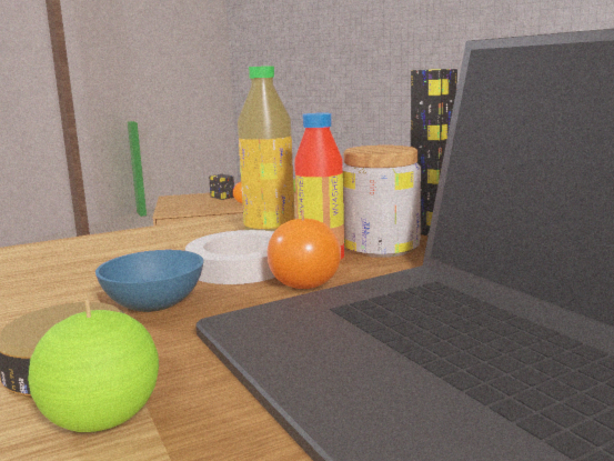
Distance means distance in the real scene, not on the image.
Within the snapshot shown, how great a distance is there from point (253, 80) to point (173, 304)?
0.305 m

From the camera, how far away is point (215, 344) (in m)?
0.428

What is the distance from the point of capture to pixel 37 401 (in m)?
0.327

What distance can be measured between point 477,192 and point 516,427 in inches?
9.90

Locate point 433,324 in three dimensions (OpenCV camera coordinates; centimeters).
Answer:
(9.4, 7.0, 44.0)

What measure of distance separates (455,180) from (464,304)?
127 mm

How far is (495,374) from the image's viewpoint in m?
0.366

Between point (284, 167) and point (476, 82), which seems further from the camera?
point (284, 167)

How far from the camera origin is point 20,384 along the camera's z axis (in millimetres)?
382

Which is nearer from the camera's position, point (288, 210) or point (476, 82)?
point (476, 82)

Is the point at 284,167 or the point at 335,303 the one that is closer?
the point at 335,303

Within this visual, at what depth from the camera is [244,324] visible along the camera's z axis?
0.456 meters

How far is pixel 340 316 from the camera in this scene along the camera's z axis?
0.464m

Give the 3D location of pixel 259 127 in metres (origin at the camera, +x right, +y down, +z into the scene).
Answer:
(-0.056, -0.121, 0.690)

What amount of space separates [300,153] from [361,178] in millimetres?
69

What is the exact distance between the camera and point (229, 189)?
1975mm

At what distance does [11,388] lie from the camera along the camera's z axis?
38.7 cm
